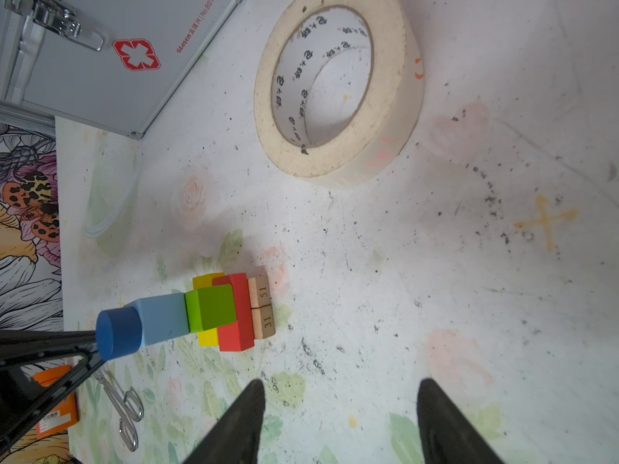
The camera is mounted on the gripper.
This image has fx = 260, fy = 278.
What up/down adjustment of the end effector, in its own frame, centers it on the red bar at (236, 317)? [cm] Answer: 5.8 down
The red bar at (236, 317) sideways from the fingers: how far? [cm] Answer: 8.5 left
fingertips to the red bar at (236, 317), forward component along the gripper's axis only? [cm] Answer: 10.6
